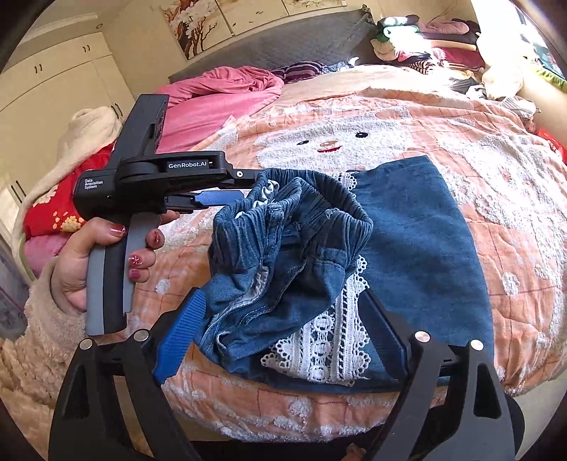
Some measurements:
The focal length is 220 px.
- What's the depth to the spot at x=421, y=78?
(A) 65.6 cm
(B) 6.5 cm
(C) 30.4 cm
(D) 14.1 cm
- A
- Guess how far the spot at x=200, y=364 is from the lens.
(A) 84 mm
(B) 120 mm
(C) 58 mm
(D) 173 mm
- D
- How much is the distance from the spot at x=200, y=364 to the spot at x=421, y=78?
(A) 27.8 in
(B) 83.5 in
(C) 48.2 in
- C
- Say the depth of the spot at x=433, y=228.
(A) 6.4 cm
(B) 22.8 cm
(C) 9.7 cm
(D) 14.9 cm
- D
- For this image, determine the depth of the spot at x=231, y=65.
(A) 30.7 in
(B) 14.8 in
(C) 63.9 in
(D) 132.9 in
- C
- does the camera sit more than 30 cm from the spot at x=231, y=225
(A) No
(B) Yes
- A
